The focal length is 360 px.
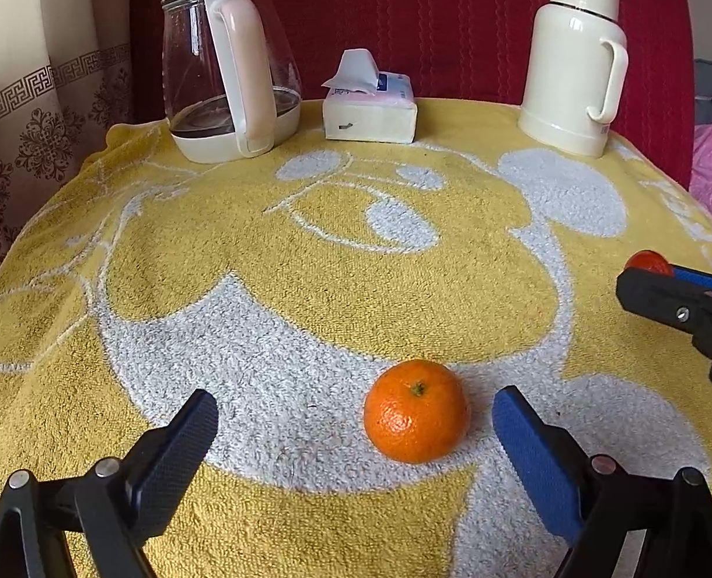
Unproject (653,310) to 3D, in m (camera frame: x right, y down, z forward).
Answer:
(0.117, 0.008, 0.105)

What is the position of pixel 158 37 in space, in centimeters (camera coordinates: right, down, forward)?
(-51.9, -66.5, 66.4)

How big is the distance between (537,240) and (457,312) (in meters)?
0.097

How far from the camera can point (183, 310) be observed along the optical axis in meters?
0.187

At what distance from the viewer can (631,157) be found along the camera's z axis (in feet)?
1.194

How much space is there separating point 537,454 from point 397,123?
323mm

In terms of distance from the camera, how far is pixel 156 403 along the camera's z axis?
0.145 metres

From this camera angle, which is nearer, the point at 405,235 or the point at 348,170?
the point at 405,235

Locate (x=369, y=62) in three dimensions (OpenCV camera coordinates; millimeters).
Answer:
(16, -265, 359)

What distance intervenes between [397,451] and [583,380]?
106 mm

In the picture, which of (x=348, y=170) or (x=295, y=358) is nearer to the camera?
(x=295, y=358)

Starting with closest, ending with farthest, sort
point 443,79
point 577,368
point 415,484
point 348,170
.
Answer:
point 415,484
point 577,368
point 348,170
point 443,79

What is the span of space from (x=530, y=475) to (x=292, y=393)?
106mm

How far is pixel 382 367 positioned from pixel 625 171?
0.399 m

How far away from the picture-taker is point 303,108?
0.404 m

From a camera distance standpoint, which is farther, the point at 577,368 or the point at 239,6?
the point at 239,6

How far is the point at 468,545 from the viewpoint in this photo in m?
0.103

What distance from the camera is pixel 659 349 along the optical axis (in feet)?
0.514

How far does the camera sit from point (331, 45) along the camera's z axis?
0.709m

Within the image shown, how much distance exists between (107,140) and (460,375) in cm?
44.3

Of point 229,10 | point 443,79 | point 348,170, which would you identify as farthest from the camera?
point 443,79

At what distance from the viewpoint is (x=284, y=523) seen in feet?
0.364

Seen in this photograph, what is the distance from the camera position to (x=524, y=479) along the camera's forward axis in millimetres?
83
